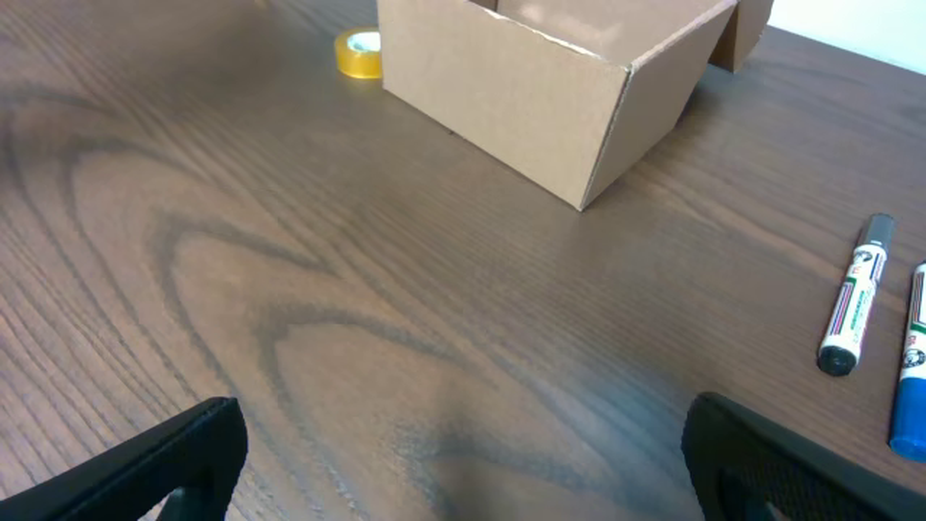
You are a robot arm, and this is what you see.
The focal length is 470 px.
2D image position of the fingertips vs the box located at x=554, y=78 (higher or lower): lower
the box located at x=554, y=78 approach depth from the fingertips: 21 centimeters
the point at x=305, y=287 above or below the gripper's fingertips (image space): above
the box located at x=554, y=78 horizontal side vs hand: right
